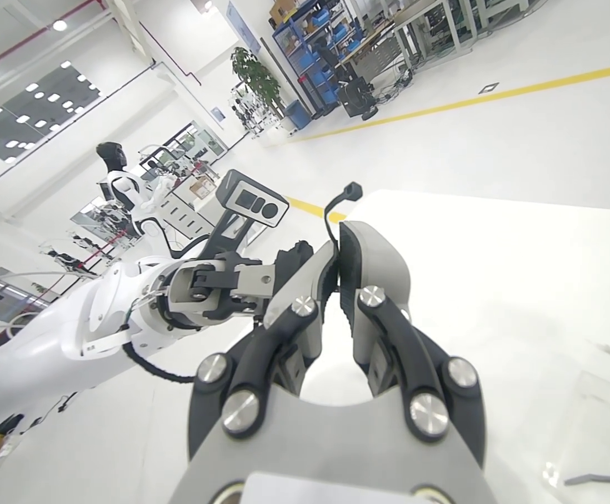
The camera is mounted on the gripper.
Prompt: Depth estimate for the spot at pixel (575, 9), please.
(a) 2.3 ft (b) 3.6 ft (c) 5.6 ft
Response: (c)

Prompt: depth from camera for the spot at pixel (403, 9)
(a) 4.2 ft (b) 9.0 ft
Response: (b)

Prompt: Does the camera see the spot at pixel (282, 50) at a greater distance than the spot at pixel (514, 269)?
(a) No (b) Yes
Response: (b)

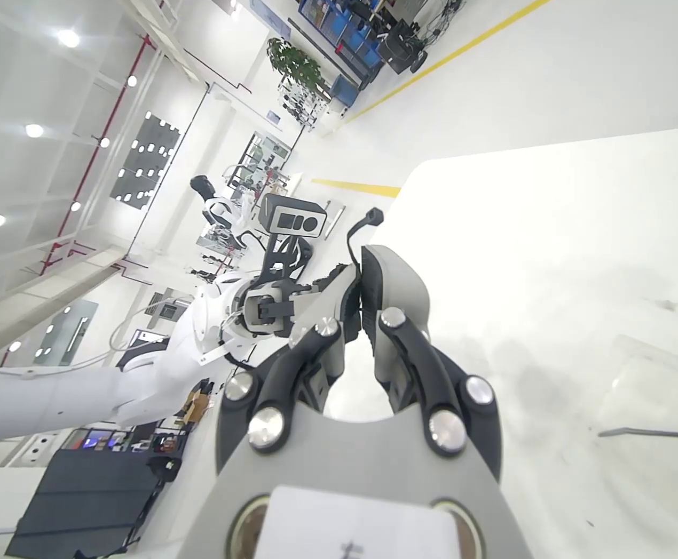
Prompt: Depth estimate for the spot at pixel (418, 226), please.
(a) 1.6 ft (b) 2.5 ft (c) 1.1 ft
Response: (a)

Prompt: depth from camera for the grey strip at (636, 431)
(a) 3.7 ft (b) 2.0 ft (c) 0.6 ft (d) 1.1 ft
Response: (c)

Prompt: Does the camera see the spot at pixel (341, 322) at a greater distance than the spot at pixel (236, 142)?
(a) No (b) Yes
Response: (a)

